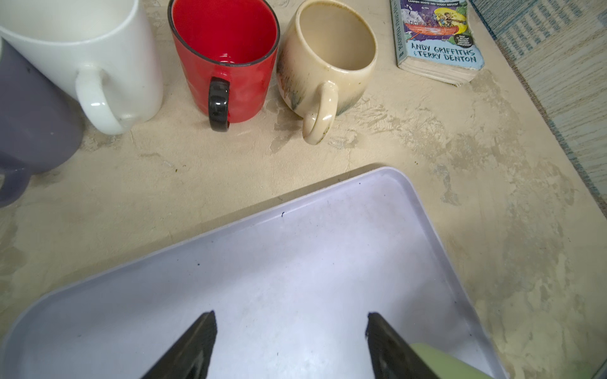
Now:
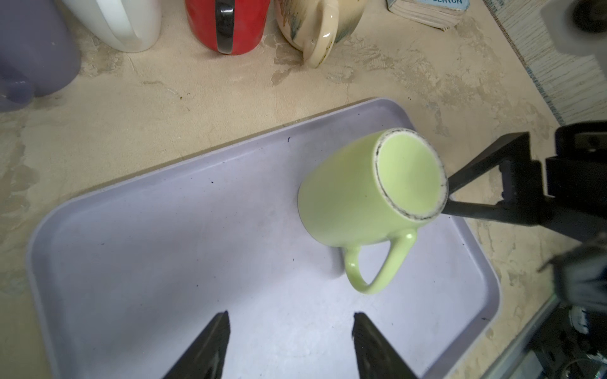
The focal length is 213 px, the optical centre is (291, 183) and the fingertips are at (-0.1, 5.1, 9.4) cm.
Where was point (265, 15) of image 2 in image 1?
[266, 89]
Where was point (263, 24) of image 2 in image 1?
[264, 96]
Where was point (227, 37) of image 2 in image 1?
[221, 123]
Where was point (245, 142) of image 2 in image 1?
[236, 223]
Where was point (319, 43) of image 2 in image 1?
[317, 125]
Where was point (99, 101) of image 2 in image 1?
[95, 176]
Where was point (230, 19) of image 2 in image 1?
[224, 110]
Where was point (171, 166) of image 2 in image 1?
[157, 251]
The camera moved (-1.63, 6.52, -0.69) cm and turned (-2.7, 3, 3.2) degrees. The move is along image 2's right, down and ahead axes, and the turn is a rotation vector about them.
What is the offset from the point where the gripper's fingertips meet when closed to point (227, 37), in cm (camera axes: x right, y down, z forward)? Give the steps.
Same point in image 1: (221, 123)
Lens distortion: small
Without the rotation = (221, 123) rotated by (2.7, -3, -3.2) degrees = (204, 115)
Parallax in y = 115 − 37 = 78 px
Pixels from centre = 115 − 183 = -68 px
Depth = (focal length × move down − pixels from centre × move ahead) ÷ parallax = (213 × 6.52 − (-68) × (-0.69)) ÷ 78 = (1388.76 − 46.92) ÷ 78 = 1341.84 ÷ 78 = 17.2 cm
Right of the camera ≈ -5.2 cm
Down from the camera ≈ -11.1 cm
Offset = (right, down, depth) − fingertips = (-5.2, -11.1, 17.2) − (-0.1, 5.1, 9.4) = (-5.1, -16.2, 7.8) cm
Would closing now pinch that exact spot? no
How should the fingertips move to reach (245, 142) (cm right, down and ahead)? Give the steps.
Same point in image 1: (236, 223)
Lens distortion: small, but non-square pixels can throw off triangulation
Depth by eye ≈ 20.4 cm
Right of the camera ≈ -4.4 cm
Down from the camera ≈ -3.6 cm
Offset = (right, down, depth) − fingertips = (-4.4, -3.6, 20.4) − (-0.1, 5.1, 9.4) = (-4.3, -8.7, 11.0) cm
Would closing now pinch that exact spot? no
